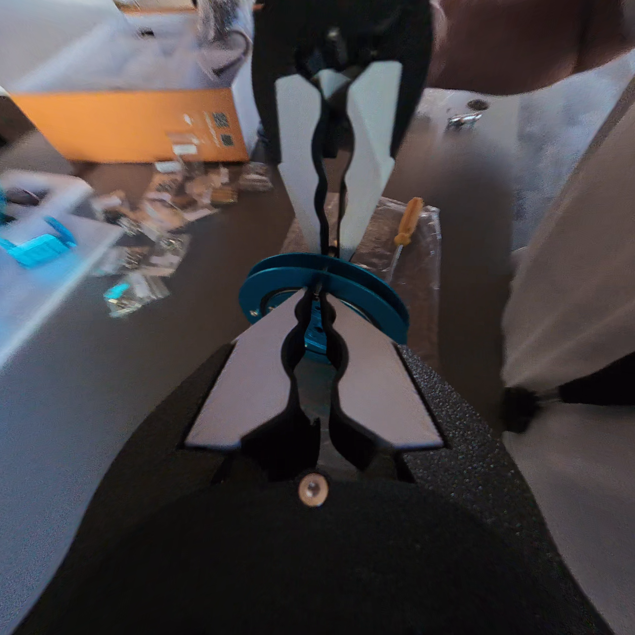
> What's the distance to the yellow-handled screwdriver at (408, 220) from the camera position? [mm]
305 millimeters
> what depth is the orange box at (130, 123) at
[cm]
35.0 centimeters
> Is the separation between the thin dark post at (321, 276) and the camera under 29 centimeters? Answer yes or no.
Yes
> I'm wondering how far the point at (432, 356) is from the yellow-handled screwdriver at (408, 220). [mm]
160 millimeters
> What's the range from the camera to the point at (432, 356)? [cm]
24.2 centimeters
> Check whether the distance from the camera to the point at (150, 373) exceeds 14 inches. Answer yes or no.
No
